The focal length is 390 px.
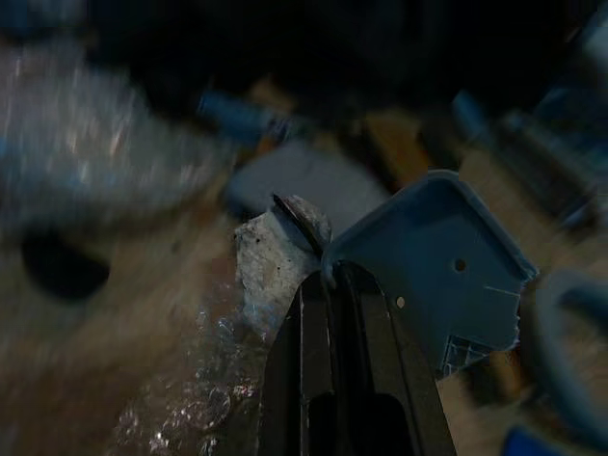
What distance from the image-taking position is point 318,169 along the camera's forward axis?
17.7cm

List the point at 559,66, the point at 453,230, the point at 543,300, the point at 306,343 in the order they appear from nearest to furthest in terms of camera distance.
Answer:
the point at 306,343 → the point at 453,230 → the point at 543,300 → the point at 559,66

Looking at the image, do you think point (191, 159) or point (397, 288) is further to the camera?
point (191, 159)

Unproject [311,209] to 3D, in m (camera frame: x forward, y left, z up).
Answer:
(0.138, -0.003, 0.006)

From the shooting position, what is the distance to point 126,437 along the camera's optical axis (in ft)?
0.38

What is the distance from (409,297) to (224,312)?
67 millimetres

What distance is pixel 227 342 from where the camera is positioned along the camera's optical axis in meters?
0.13

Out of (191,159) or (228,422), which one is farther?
(191,159)

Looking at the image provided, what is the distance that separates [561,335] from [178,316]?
0.462ft

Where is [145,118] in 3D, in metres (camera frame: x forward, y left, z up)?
(0.157, 0.064, 0.044)

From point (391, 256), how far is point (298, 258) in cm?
3.2

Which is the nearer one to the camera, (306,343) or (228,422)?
(306,343)

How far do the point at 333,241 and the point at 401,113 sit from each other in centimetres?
14.8

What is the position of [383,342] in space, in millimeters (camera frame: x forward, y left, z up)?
(76, -15, -22)

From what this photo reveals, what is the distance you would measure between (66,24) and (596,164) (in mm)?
290

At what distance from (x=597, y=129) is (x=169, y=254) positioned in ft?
0.78

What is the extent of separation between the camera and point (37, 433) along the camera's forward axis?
0.11 metres

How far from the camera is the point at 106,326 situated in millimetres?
134

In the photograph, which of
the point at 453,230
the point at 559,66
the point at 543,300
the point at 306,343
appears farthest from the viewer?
the point at 559,66

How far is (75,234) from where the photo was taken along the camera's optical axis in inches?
6.04

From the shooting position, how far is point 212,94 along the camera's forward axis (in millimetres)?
192

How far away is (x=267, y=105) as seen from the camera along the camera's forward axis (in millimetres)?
214

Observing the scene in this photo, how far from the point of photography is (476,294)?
102 mm
